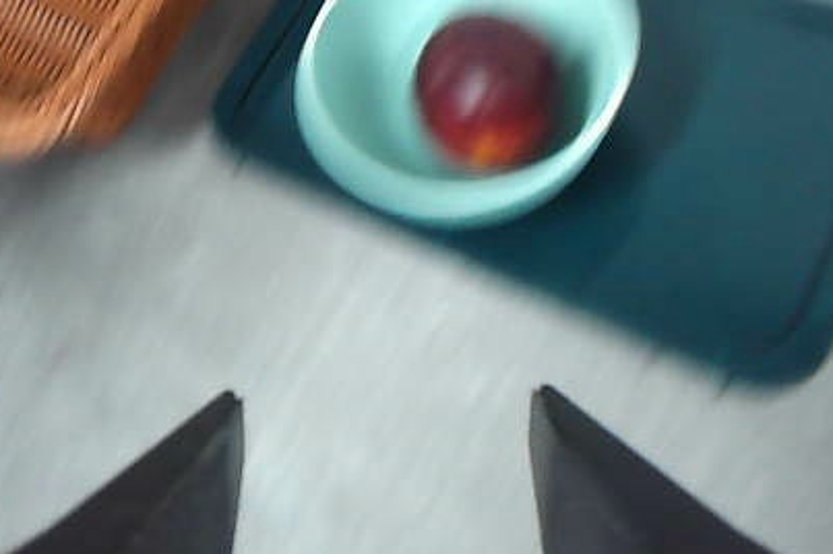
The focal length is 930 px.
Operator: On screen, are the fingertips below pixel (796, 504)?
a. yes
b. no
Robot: b. no
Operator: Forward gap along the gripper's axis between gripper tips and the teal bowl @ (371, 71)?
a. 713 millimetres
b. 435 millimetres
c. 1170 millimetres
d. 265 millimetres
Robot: d. 265 millimetres
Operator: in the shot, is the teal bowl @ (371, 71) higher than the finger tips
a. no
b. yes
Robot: b. yes
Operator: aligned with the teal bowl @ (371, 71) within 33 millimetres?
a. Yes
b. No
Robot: a. Yes
